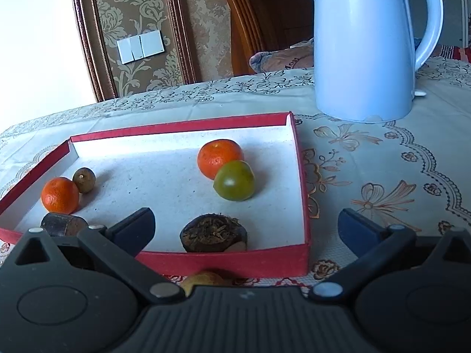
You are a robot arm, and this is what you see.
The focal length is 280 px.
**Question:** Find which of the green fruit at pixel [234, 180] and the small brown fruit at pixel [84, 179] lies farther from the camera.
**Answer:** the small brown fruit

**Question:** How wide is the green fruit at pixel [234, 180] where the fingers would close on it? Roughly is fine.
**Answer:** 3 centimetres

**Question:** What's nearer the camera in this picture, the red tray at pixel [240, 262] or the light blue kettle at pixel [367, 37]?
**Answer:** the red tray

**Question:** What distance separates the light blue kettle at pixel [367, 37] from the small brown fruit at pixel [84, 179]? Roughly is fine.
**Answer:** 37 centimetres

